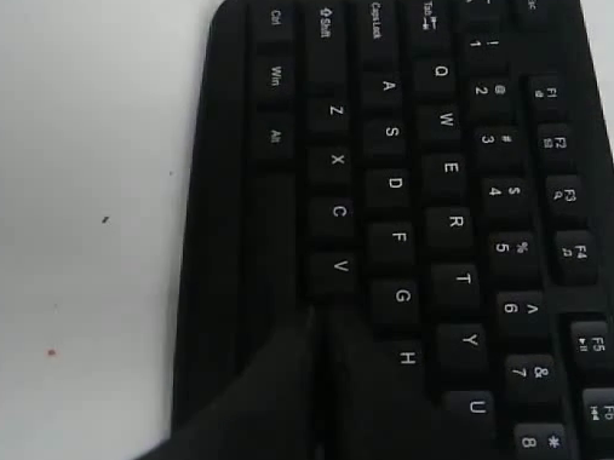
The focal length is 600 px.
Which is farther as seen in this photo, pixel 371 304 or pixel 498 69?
pixel 498 69

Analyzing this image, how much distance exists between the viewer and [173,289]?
8.34 inches

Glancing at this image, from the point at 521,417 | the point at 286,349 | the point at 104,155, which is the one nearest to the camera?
the point at 286,349

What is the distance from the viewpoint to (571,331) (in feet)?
0.593

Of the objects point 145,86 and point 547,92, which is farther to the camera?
point 145,86

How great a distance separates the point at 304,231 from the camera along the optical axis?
0.648ft

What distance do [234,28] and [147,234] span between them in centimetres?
8.5

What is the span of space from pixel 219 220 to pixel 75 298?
0.194ft

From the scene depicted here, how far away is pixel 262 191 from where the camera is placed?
202 mm

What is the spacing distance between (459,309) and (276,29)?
121 millimetres

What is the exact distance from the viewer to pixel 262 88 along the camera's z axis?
0.704 feet

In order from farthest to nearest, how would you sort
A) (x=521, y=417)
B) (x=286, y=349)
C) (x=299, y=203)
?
1. (x=299, y=203)
2. (x=521, y=417)
3. (x=286, y=349)

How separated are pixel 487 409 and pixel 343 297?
0.053 metres

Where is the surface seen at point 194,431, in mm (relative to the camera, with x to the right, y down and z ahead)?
(-13, 23, 70)

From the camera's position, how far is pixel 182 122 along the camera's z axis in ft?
0.764

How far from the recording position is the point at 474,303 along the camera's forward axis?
0.186 metres

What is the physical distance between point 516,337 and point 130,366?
0.125 meters

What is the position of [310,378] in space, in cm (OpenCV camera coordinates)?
(0.1, 2.2, 8.8)

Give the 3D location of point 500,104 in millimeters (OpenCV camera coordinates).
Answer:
(67, -44, 206)

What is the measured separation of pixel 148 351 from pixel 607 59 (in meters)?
0.206

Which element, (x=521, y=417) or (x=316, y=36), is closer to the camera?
(x=521, y=417)

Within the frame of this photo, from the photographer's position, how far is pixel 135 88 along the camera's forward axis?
239mm

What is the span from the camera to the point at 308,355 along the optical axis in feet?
0.307
